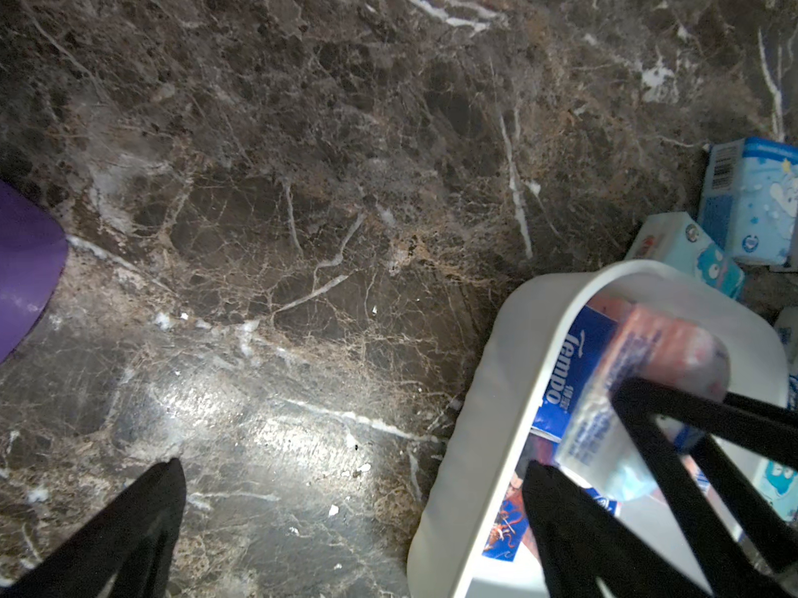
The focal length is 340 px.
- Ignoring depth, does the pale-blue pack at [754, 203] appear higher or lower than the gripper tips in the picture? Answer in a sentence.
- In the picture, the pale-blue pack at [754, 203] appears higher than the gripper tips.
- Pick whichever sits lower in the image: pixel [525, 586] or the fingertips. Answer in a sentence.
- In the image, pixel [525, 586] appears lower than the fingertips.
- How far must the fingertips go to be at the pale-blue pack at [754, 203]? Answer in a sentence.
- I'd put it at 29.6 cm.
